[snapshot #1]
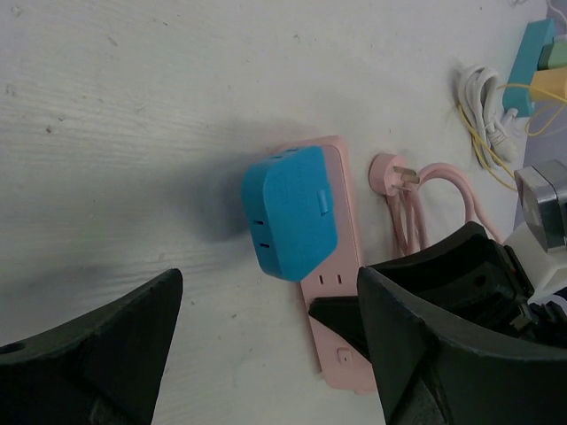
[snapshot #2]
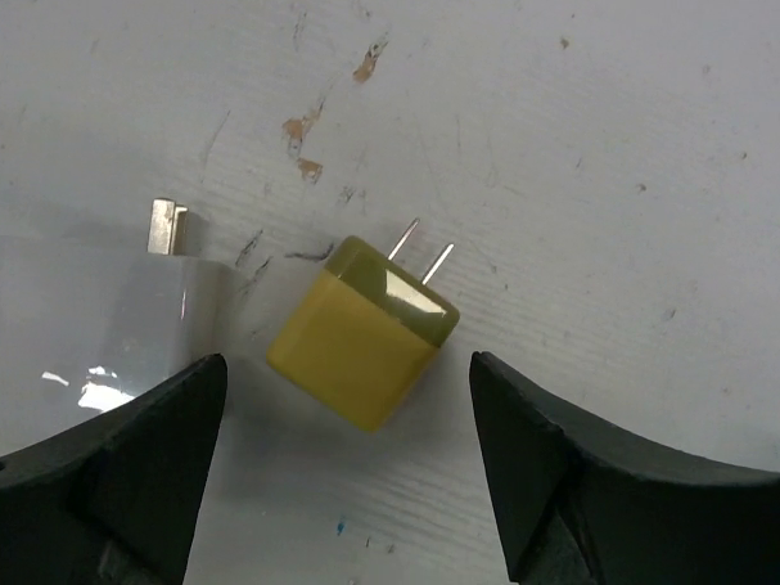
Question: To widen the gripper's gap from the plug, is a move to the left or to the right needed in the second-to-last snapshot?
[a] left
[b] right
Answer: a

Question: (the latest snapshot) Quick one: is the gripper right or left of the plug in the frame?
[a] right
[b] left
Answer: a

